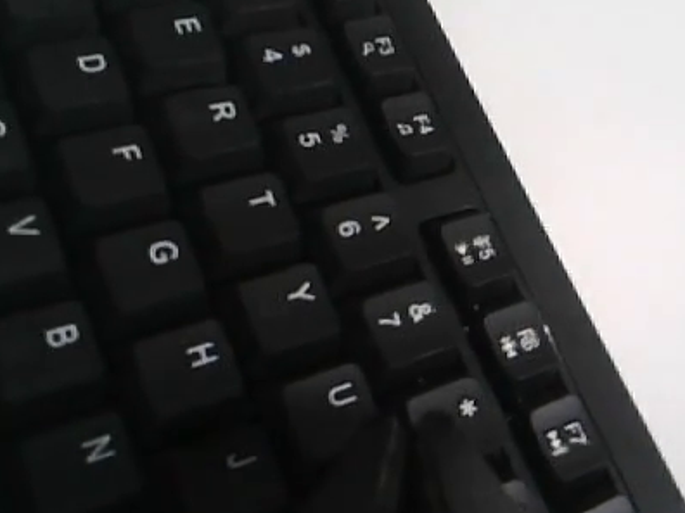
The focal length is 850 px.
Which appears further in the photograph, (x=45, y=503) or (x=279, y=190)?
(x=279, y=190)

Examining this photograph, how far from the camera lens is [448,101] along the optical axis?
0.176 meters

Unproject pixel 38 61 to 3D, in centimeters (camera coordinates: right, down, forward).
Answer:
(-5.2, -3.4, 15.3)

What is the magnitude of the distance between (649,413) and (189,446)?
0.105 meters

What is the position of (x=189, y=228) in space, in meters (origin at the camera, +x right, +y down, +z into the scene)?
(-0.026, -0.005, 0.149)

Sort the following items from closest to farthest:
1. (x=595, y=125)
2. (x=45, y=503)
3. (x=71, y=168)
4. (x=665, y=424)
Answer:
(x=45, y=503), (x=71, y=168), (x=665, y=424), (x=595, y=125)

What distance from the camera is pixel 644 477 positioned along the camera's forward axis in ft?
0.489

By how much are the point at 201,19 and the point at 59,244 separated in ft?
0.174

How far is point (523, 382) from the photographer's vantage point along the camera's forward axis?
0.489 ft

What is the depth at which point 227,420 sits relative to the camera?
135 millimetres

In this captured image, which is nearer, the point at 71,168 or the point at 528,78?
the point at 71,168

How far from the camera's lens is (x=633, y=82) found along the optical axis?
0.225 meters

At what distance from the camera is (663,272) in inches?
7.91

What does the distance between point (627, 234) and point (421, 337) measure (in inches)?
3.16

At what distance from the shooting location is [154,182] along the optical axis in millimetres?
148

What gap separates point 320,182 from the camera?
157 millimetres

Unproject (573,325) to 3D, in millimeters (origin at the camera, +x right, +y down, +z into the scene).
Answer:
(44, 13, 159)

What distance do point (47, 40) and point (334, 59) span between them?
2.10 inches

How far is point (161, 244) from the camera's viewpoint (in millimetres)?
144

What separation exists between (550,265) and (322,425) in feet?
0.190

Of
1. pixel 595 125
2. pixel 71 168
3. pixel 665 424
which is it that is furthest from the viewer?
pixel 595 125

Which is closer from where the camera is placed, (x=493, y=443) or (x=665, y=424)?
(x=493, y=443)
